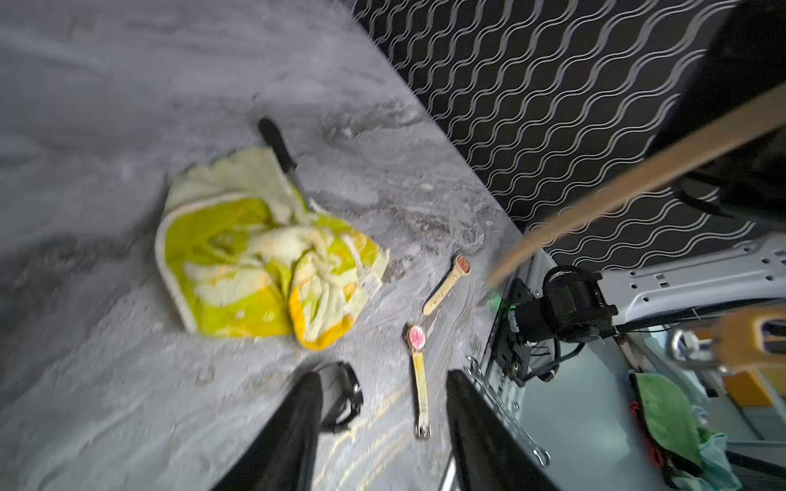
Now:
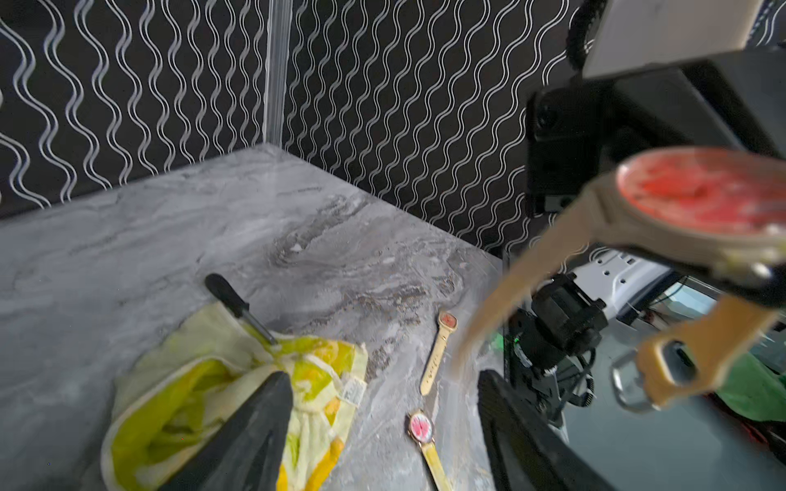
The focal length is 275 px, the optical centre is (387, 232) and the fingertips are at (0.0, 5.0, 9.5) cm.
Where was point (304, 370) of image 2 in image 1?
[338, 247]
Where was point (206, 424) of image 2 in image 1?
[246, 253]
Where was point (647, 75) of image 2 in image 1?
out of view
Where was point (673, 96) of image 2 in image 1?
out of view
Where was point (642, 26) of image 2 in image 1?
out of view
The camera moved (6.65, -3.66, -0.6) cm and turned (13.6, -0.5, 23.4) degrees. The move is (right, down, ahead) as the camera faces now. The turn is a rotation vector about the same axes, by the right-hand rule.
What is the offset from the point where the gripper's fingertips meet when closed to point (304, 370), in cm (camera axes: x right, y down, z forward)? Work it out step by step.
Match in image 1: (338, 247)
Lens distortion: small
With the camera's turn undone = (338, 247) rotated by (-13.6, 0.5, -23.4) degrees = (362, 332)
Parallax in x = 362 - 304 = 58 px
Pixels from centre = 362 - 387 = -25 px
Depth = (focal length * move right - pixels from centre * move ahead) / parallax = (275 * 6.65 - (-25) * (-0.6)) / 58 = (1828.75 - 15) / 58 = 1813.75 / 58 = 31.3 cm
Right of the camera: about -9.5 cm
Down from the camera: about 14.8 cm
From the fingertips = (right, down, depth) - fingertips = (-9.5, 14.8, 31.3) - (0.0, 5.0, 9.5) = (-9.5, 9.8, 21.8) cm
Is that point where the fingertips would close? no
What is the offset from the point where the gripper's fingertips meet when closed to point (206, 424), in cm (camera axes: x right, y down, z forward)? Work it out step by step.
Match in image 1: (246, 253)
Lens distortion: small
With the camera's turn undone = (246, 253) rotated by (-13.6, 0.5, -23.4) degrees = (274, 378)
Parallax in x = 274 - 206 = 68 px
Pixels from centre = 274 - 387 = -113 px
Depth = (focal length * move right - pixels from centre * move ahead) / parallax = (275 * 6.65 - (-113) * (-0.6)) / 68 = (1828.75 - 67.8) / 68 = 1760.95 / 68 = 25.9 cm
Right of the camera: about -17.1 cm
Down from the camera: about 17.1 cm
From the fingertips = (right, down, depth) - fingertips = (-17.1, 17.1, 25.9) - (0.0, 5.0, 9.5) = (-17.1, 12.1, 16.4) cm
Is that point where the fingertips would close? no
